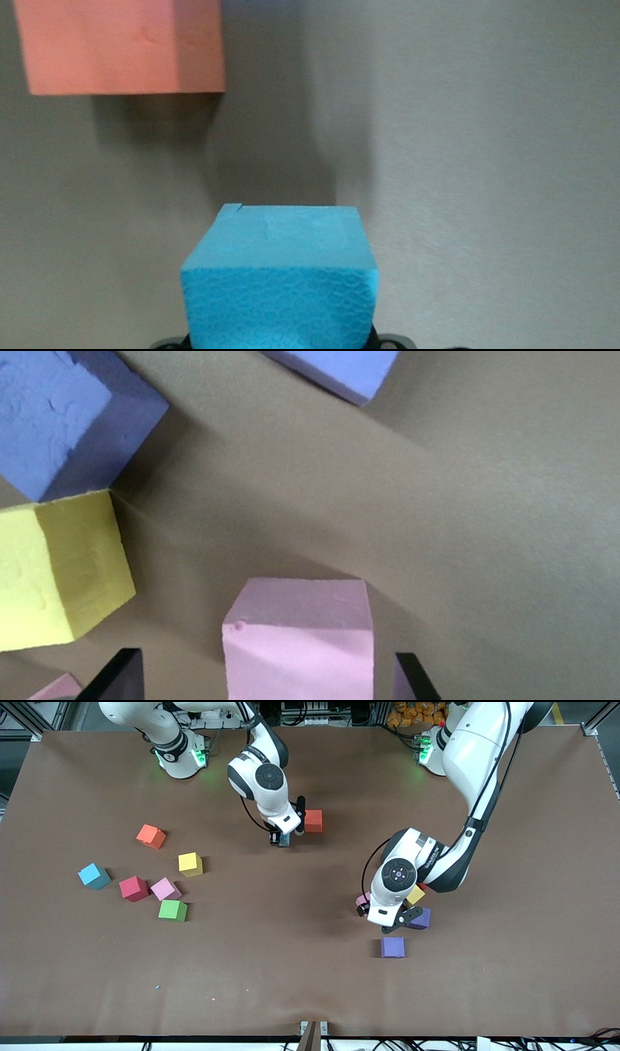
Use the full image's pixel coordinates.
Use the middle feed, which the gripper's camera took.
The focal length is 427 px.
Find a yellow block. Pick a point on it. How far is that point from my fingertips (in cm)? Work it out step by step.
Where the fingertips would meet: at (268, 674), depth ~ 16.4 cm
Yellow block: at (34, 574), depth ~ 18.4 cm
Ahead = object depth - fingertip depth = 18.4 - 16.4 = 2.0 cm
Right of the fingertips ~ -10.3 cm
Down from the fingertips ~ -3.6 cm
Straight-line distance = sqrt(ahead**2 + right**2 + down**2) = sqrt(2.0**2 + (-10.3)**2 + (-3.6)**2) = 11.1 cm
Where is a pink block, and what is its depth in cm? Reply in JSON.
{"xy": [298, 670], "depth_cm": 17.4}
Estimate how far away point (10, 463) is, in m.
0.177
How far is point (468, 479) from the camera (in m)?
0.212
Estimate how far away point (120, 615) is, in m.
0.248
